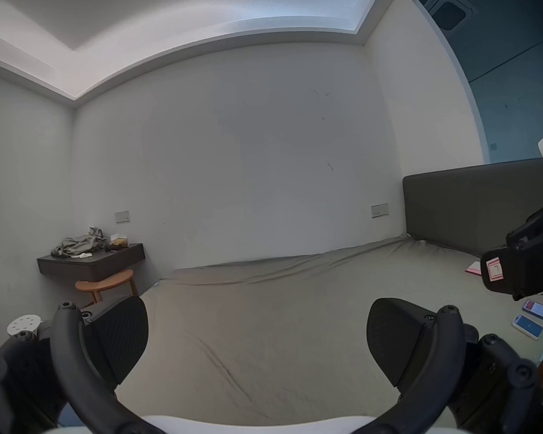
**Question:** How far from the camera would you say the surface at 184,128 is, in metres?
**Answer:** 1.36 m

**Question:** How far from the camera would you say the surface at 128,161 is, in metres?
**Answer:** 1.37 m

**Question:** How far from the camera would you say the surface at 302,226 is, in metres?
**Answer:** 1.47 m

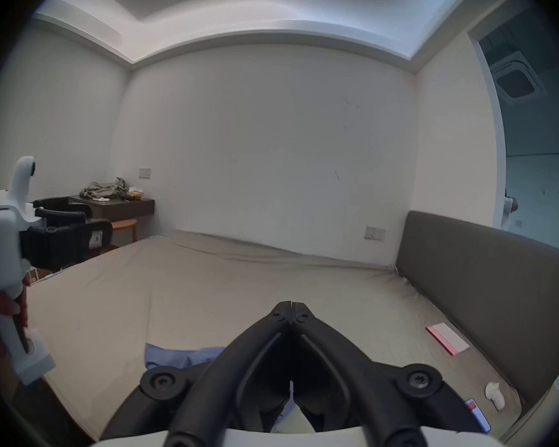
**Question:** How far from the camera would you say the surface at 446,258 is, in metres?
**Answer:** 0.75 m

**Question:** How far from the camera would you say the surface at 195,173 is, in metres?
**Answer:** 1.46 m

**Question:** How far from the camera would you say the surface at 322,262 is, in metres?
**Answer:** 1.31 m

